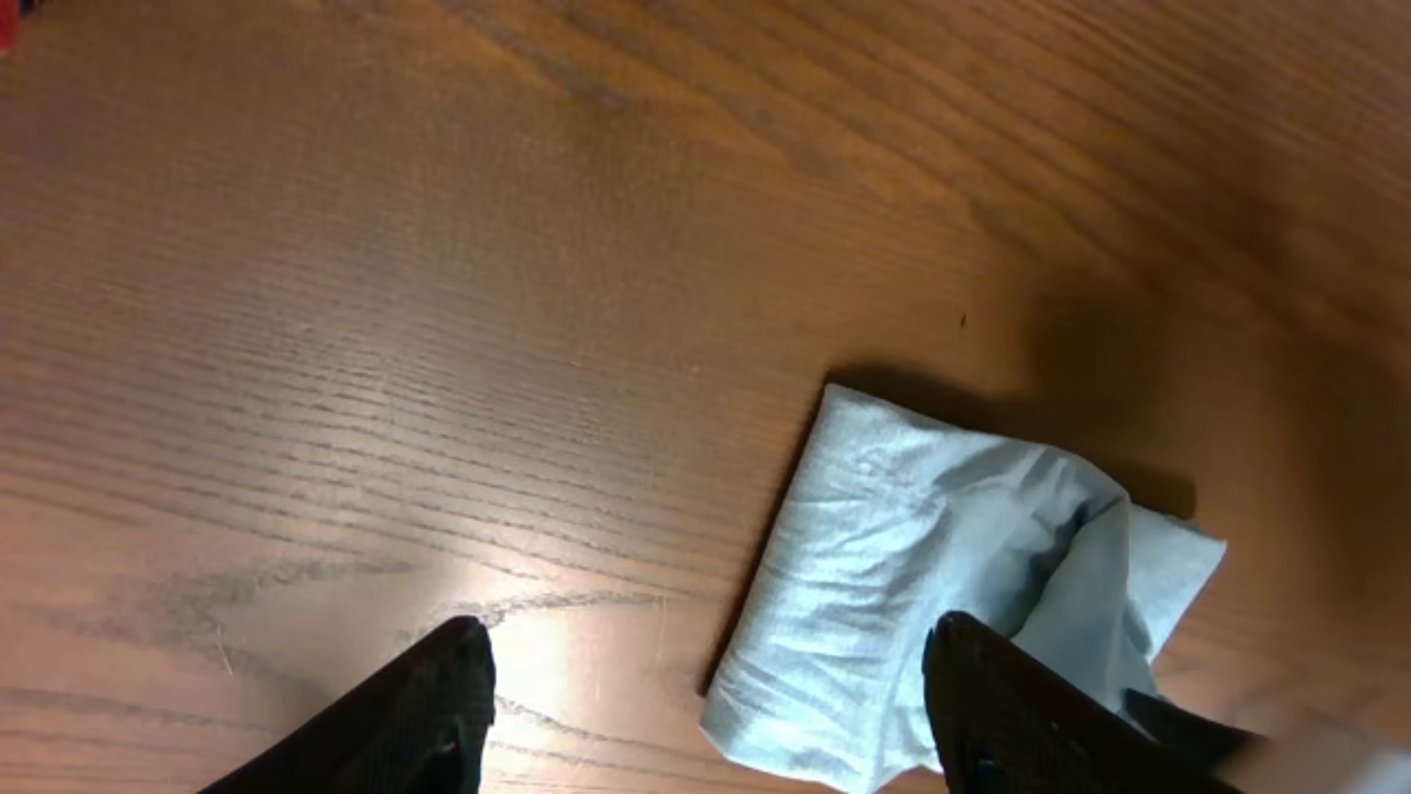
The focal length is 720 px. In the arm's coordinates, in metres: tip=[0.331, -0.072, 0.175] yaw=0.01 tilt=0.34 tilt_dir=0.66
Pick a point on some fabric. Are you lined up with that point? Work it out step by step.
Fabric: at (942, 517)
Going straight down, the gripper lands at: (576, 364)
Error right in the picture: about 0.133 m
Error up in the picture: about -0.058 m
Picture right, in the arm's axes = (cos(yaw), sin(yaw)) = (cos(0.01), sin(0.01)) = (1.000, 0.010)
Picture up, in the arm's axes = (-sin(yaw), cos(yaw)) = (-0.010, 1.000)
Move = error right * picture right + error up * picture up = 0.133 * (1.000, 0.010) + (-0.058) * (-0.010, 1.000) = (0.134, -0.057) m
Goal = tip + move = (0.331, -0.072) + (0.134, -0.057) = (0.465, -0.129) m
Distance to move = sqrt(0.134^2 + (-0.057)^2) = 0.146 m
Lined up (within 0.02 m)? 0.146 >= 0.02, so no
